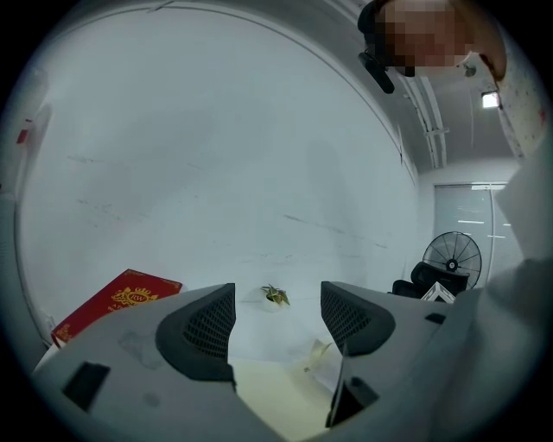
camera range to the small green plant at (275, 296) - 35 centimetres.
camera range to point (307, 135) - 45 centimetres.
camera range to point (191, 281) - 30 centimetres.
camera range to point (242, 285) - 37 centimetres.
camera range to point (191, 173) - 29 centimetres.
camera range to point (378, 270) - 80 centimetres.
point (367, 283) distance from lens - 73 centimetres.
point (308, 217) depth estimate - 47 centimetres.
